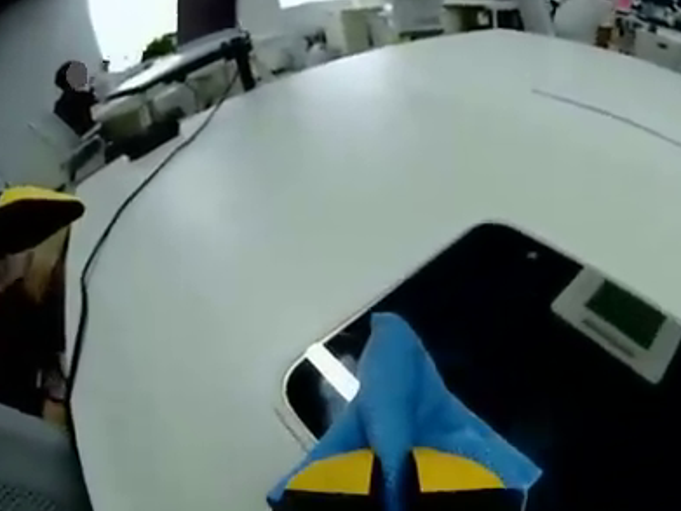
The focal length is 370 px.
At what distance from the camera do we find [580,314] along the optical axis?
146 mm

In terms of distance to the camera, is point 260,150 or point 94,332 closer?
point 94,332

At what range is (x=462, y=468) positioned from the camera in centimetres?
8.2

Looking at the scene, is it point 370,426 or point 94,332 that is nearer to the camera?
point 370,426

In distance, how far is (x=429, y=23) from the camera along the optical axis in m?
2.76

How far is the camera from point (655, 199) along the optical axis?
204mm

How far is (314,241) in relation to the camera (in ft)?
0.78

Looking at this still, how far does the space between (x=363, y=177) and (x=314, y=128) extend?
143 mm

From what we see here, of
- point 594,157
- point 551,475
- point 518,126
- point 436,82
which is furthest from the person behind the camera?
point 436,82

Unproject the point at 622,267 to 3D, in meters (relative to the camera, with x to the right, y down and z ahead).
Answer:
(0.160, 0.004, 0.166)

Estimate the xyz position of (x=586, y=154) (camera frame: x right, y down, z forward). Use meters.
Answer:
(0.212, -0.094, 0.264)

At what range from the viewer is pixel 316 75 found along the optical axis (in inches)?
24.71

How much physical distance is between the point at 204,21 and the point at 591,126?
850 millimetres

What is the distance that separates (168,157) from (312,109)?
20.3cm

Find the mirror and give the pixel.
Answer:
(613, 403)

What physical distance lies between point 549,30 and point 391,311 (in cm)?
193.5

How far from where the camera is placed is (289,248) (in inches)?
9.33

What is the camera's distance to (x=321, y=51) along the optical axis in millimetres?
4151
